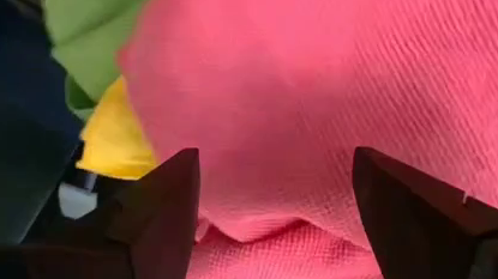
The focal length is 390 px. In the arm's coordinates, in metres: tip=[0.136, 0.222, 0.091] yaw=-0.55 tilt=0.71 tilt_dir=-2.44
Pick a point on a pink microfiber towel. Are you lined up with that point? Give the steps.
Pink microfiber towel: at (335, 61)
Going straight down, the gripper lands at: (307, 60)
Error right in the picture ≈ 0.008 m
Error up in the picture ≈ 0.002 m
Picture right, in the arm's axes = (cos(yaw), sin(yaw)) = (cos(-0.55), sin(-0.55)) = (0.853, -0.523)
Picture up, in the arm's axes = (-sin(yaw), cos(yaw)) = (0.523, 0.853)
Move = error right × picture right + error up × picture up = 0.008 × (0.853, -0.523) + 0.002 × (0.523, 0.853) = (0.008, -0.002) m
Goal = tip + move = (0.136, 0.222) + (0.008, -0.002) = (0.144, 0.220) m
Distance to move = √(0.008² + (-0.002)²) = 0.008 m
Lined up (within 0.02 m)? 0.008 < 0.02, so yes
